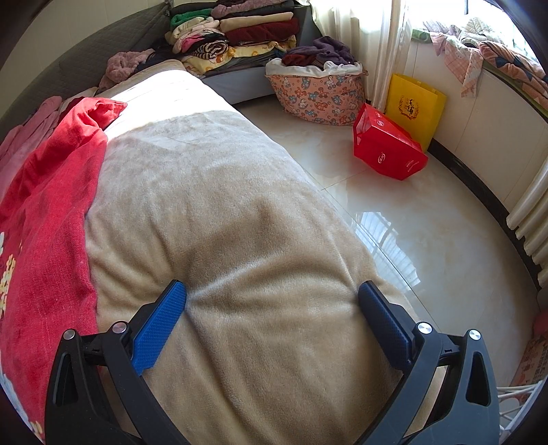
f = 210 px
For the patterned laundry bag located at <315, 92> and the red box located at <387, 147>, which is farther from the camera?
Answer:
The patterned laundry bag.
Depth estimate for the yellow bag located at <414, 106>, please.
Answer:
73.7 cm.
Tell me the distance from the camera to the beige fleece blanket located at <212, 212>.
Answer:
10.6 cm.
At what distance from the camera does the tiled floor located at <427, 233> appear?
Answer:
62.5 cm.
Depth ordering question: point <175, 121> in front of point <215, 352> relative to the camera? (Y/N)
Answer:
N.
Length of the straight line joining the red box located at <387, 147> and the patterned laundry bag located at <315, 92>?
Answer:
49.7 cm.
